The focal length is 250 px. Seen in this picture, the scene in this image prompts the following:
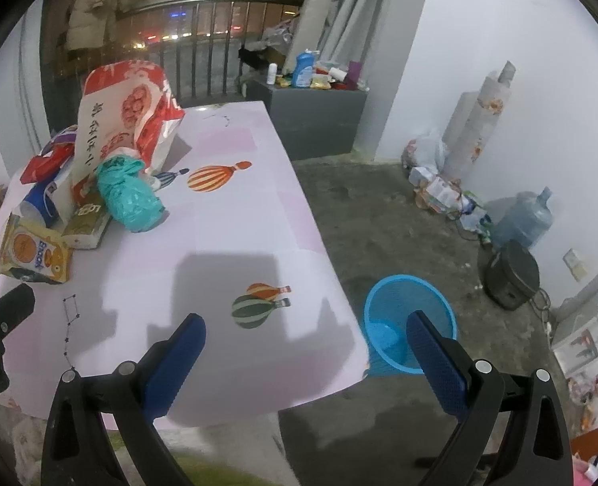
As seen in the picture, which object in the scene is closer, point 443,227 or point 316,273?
point 316,273

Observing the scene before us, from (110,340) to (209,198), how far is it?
207mm

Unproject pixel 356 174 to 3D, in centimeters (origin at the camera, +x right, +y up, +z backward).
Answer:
(32.2, 39.0, -134.2)

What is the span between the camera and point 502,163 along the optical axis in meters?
1.07

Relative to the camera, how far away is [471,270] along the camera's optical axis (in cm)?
98.2

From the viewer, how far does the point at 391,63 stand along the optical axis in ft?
3.47

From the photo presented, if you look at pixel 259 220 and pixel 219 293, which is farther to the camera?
pixel 259 220

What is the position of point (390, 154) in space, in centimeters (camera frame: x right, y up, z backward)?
(58.8, 57.7, -145.5)

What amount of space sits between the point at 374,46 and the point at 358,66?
0.924ft

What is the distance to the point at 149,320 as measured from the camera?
0.18 meters

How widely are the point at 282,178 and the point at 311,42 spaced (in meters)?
1.33

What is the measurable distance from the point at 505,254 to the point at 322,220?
0.86 m

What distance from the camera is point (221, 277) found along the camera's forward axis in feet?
0.74

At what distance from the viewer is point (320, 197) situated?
3.780 feet

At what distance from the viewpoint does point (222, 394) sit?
15.7 centimetres

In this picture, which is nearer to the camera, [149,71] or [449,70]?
[149,71]

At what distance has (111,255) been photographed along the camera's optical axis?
0.22 metres

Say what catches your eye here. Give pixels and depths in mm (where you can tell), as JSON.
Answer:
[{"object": "grey cabinet", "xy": [313, 114], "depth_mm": 1144}, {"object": "blue mesh bin", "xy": [389, 336]}, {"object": "water jug", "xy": [525, 218]}]
